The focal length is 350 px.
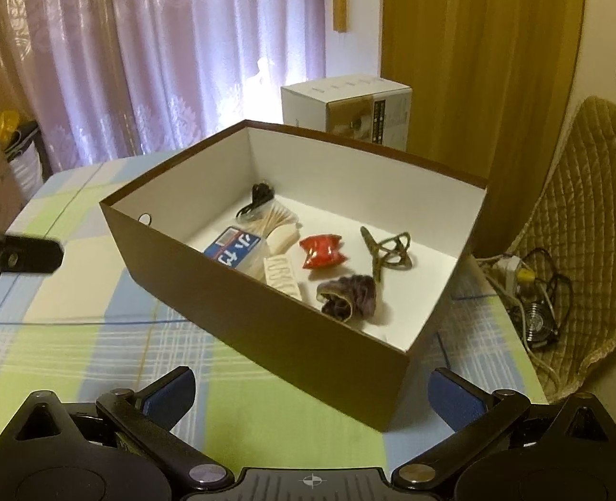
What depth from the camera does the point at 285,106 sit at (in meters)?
0.58

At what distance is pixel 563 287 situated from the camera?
0.68 metres

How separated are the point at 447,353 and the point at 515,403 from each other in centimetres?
26.8

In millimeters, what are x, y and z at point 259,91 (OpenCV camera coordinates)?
(-211, -697, 1440)

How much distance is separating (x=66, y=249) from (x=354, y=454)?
510 millimetres

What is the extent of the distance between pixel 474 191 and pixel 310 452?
31.0 centimetres

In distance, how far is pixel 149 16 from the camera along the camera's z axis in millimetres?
1144

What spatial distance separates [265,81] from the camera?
1.42 m

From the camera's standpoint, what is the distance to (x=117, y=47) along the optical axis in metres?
1.18

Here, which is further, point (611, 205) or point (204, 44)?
point (204, 44)

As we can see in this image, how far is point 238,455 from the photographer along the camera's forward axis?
0.26 metres

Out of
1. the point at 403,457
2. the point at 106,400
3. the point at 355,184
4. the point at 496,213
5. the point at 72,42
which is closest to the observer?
the point at 106,400

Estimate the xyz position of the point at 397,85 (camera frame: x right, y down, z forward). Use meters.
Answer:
(0.154, -0.292, 0.569)

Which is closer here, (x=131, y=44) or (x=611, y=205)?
(x=611, y=205)

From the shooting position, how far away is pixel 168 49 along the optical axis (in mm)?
1259

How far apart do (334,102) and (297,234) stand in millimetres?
208

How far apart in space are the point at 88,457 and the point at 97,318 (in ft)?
1.27

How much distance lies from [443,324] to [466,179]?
0.16 meters

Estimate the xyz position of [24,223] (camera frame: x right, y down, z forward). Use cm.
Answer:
(-56.6, -7.2, 55.0)

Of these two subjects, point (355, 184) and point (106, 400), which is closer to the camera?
point (106, 400)

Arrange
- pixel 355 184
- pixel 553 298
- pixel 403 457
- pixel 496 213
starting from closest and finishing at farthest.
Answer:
pixel 403 457 → pixel 355 184 → pixel 553 298 → pixel 496 213

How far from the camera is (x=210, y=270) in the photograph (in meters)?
0.27

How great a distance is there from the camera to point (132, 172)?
0.66 metres
